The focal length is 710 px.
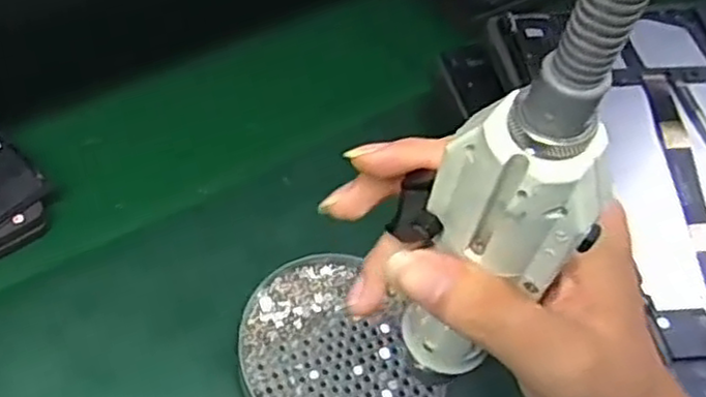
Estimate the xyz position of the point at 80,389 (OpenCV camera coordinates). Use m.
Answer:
(-0.152, 0.106, 0.383)

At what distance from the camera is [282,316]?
1.364 feet

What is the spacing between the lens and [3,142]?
1.388ft

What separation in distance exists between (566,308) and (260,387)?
198mm

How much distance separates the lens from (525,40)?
0.45m

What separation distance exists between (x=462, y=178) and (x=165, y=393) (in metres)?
0.26

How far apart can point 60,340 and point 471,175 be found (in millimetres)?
284

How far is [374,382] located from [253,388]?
68 millimetres

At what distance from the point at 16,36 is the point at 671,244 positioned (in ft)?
2.59

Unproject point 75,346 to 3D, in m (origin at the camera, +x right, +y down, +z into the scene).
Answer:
(-0.159, 0.085, 0.392)

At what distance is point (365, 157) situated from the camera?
0.817 ft

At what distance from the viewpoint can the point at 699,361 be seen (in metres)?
0.35

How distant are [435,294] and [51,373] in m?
0.26

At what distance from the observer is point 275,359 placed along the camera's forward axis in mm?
403

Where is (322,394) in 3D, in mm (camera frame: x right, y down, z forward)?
(-19, 107, 399)

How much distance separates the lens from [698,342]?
35.5cm

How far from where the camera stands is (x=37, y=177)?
418 mm

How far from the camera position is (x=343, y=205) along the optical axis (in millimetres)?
265
